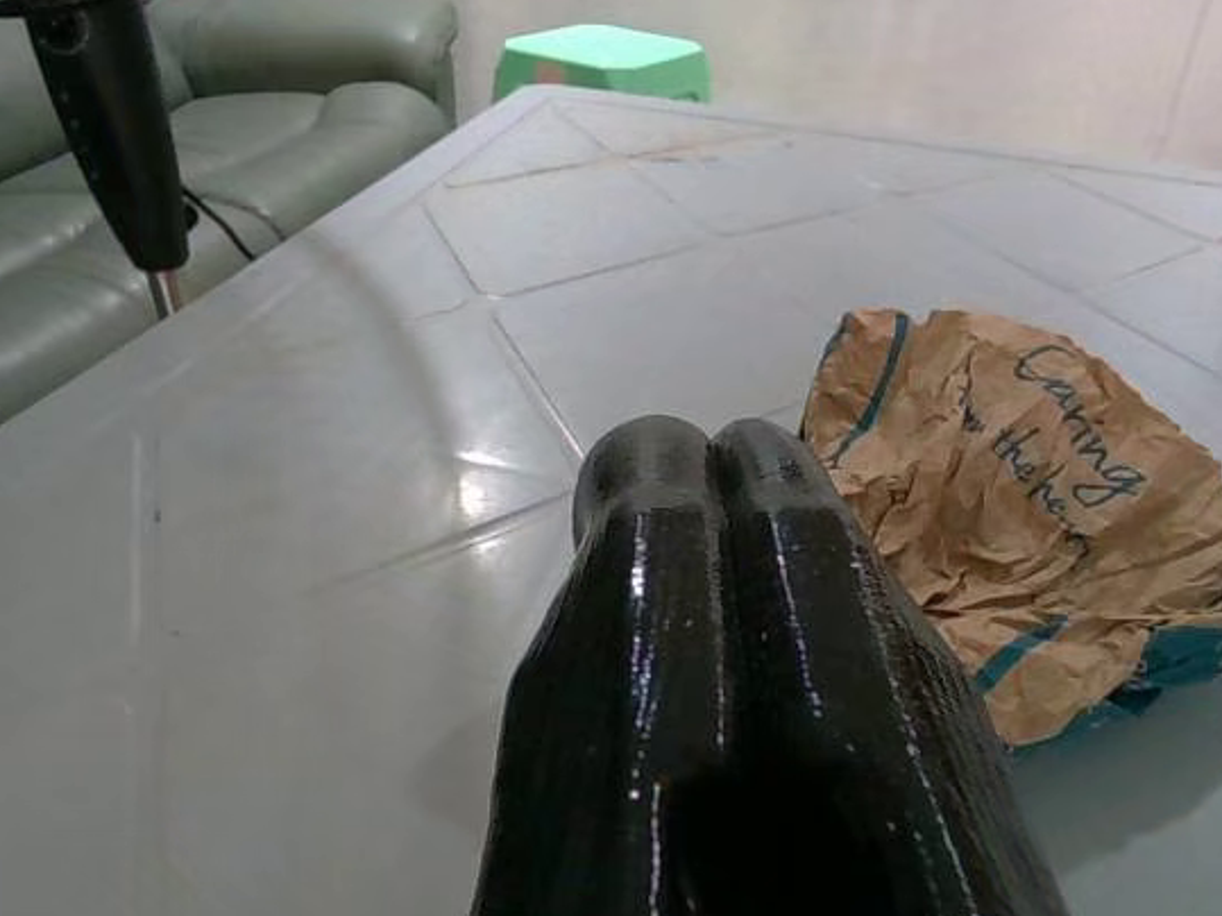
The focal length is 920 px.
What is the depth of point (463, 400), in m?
0.279
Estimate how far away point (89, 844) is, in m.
0.156
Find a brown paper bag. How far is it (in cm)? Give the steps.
Pixel: (1073, 540)
Opposite edges: (966, 314), (1208, 676)
Apparent span = √((1208 − 966)² + (676 − 314)²) = 435 px
Real span ≈ 9.3 cm
Distance = focal length × real span ÷ apparent span = 920 × 9.3 ÷ 435 = 19.7 cm
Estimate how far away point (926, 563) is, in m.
0.183
